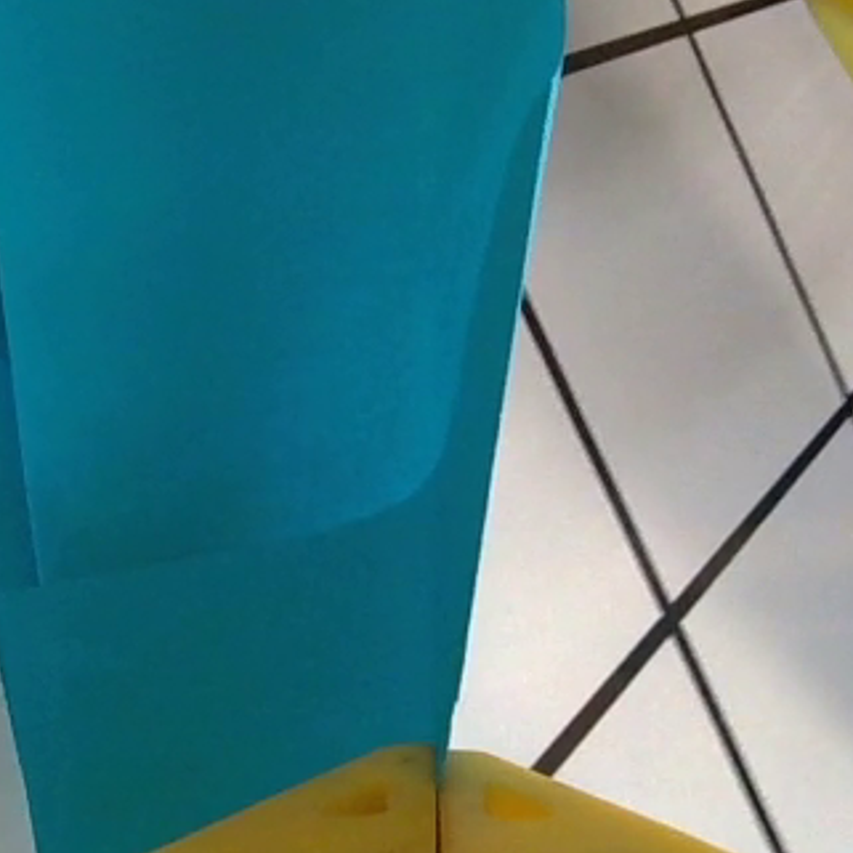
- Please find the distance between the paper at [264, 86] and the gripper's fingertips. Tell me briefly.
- The fingertips are 3.9 in from the paper at [264, 86].
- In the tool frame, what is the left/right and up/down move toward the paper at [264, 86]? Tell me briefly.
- You'd move 0.9 in left and 1.9 in up.
